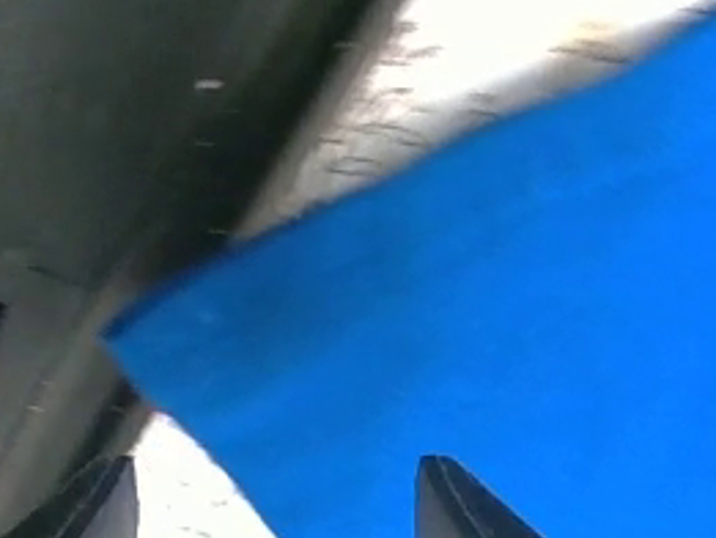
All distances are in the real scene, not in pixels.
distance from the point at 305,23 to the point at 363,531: 3.5 in
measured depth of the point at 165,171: 6.0 in
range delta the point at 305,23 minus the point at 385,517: -1.6 in
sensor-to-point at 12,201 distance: 5.9 in
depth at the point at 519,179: 6.3 in
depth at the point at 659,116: 6.2 in
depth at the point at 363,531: 7.4 in
